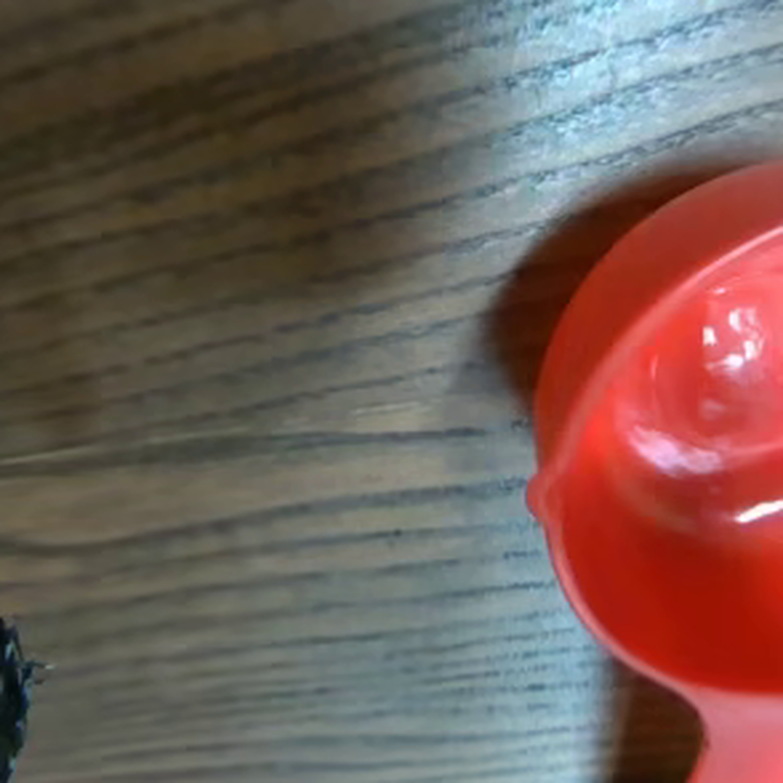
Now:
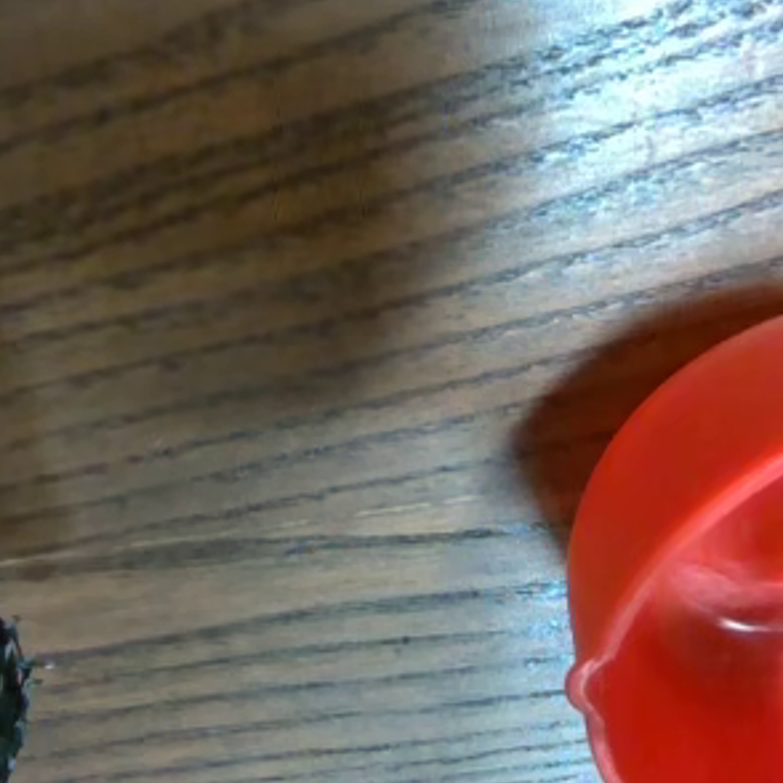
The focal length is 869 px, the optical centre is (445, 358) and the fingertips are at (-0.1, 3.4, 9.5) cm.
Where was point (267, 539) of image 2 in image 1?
[271, 435]
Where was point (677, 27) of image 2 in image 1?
out of view
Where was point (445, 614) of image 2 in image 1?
[432, 508]
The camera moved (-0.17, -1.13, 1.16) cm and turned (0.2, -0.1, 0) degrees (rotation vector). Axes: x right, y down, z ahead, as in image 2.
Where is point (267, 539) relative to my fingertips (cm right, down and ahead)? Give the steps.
Match in image 1: (271, 435)
Lens distortion: small
Corrected for the turn = (271, 435) rotated by (-0.2, 0.1, 0) degrees = (273, 438)
Parallax in y = 438 - 539 = -101 px
Pixels from centre = 438 - 358 = 80 px
Depth = (focal length · move down - pixels from centre · move ahead) / parallax = (869 · (-1.13) - 80 · 1.16) / (-101) = (-981.97 - 92.8) / (-101) = -1074.77 / (-101) = 10.6 cm
Right of the camera = (x - centre x) · depth / focal length = (267 - 445) · 10.6 / 869 = -2.2 cm
Down from the camera = (y - centre y) · depth / focal length = (539 - 358) · 10.6 / 869 = 2.2 cm
From the fingertips = (right, down, depth) - fingertips = (-2.2, 2.2, 10.6) - (-0.1, 3.4, 9.5) = (-2.1, -1.2, 1.1) cm
If I closed now, would that point be between the fingertips? maybe
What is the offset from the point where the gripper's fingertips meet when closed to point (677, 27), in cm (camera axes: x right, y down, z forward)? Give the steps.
Match in image 1: out of view, so can't triangulate
Depth ≈ 8.9 cm
Right of the camera = (x - centre x) · depth / focal length = (677 - 445) · 8.9 / 869 = 2.4 cm
Down from the camera = (y - centre y) · depth / focal length = (27 - 358) · 8.9 / 869 = -3.4 cm
From the fingertips = (right, down, depth) - fingertips = (2.4, -3.4, 8.9) - (-0.1, 3.4, 9.5) = (2.5, -6.8, -0.6) cm
If I closed now, would that point be between the fingertips? no
